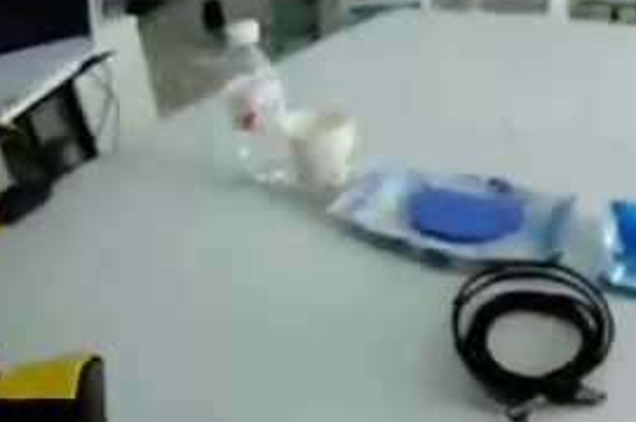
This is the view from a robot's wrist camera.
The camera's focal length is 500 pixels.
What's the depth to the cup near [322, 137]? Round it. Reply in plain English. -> Seen from the camera, the cup near [322, 137] lies at a depth of 46 centimeters.
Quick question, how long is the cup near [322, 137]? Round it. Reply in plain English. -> Tip to tip, the cup near [322, 137] measures about 8 centimeters.
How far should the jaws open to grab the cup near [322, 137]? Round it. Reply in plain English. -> To grasp the cup near [322, 137], the gripper must open about 6 centimeters.
